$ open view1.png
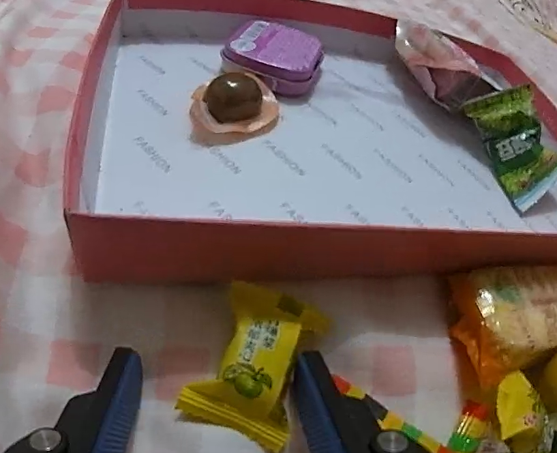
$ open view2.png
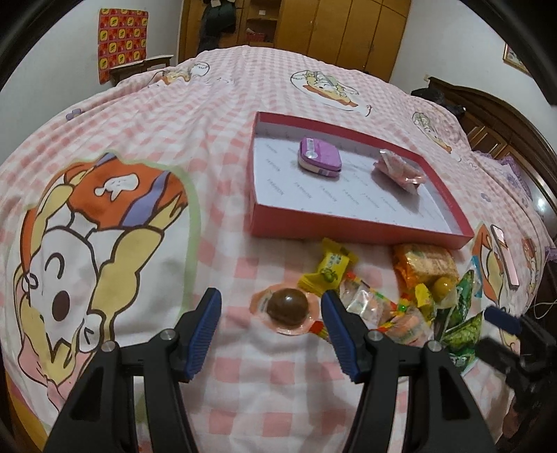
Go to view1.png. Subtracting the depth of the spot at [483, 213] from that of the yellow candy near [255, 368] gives -77 mm.
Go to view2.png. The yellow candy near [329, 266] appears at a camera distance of 143 mm.
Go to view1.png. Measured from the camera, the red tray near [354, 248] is 121 mm away.
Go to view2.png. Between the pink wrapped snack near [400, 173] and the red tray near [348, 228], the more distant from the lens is the pink wrapped snack.
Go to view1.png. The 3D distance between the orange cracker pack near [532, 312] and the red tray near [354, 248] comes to 81 mm.
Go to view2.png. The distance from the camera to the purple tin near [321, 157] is 210 mm.
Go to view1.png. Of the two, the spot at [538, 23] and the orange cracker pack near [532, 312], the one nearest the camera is the orange cracker pack near [532, 312].
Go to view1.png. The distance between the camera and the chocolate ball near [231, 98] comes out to 169 mm.
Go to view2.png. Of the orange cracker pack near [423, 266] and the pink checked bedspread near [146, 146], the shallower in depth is the orange cracker pack.
